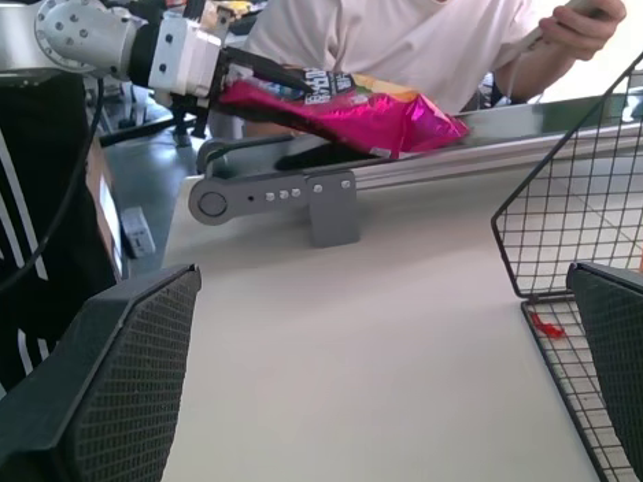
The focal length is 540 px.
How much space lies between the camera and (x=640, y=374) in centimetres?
7.6

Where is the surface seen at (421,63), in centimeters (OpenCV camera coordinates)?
(15.1, -26.7, 80.9)

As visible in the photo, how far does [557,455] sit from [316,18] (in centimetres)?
65.1

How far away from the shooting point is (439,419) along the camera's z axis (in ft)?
1.005

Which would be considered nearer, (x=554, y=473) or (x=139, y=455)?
(x=139, y=455)

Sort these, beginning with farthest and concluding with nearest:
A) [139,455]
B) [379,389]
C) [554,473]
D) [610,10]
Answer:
[610,10] > [379,389] > [554,473] > [139,455]

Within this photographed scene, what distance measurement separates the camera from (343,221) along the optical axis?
47.5 cm

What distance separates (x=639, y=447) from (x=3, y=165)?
822 mm

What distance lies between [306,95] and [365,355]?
215 mm

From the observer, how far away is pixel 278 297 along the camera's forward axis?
1.407ft

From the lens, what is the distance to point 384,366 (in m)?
0.348

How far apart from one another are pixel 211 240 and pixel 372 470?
0.300 metres

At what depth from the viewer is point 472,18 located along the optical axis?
803mm

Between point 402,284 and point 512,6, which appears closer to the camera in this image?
point 402,284

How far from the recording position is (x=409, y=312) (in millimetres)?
393

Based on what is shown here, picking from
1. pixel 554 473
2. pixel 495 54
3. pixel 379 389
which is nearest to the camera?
pixel 554 473

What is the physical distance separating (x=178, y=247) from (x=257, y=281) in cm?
10.8

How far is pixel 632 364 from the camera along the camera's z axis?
78mm

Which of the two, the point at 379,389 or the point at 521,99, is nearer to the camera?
the point at 379,389

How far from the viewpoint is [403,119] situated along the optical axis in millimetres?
452

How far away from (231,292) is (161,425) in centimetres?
36.6

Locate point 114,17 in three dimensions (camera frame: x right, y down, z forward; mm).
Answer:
(-156, -169, 410)

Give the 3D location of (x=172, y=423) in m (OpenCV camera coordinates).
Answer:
(-0.023, 0.029, 0.085)
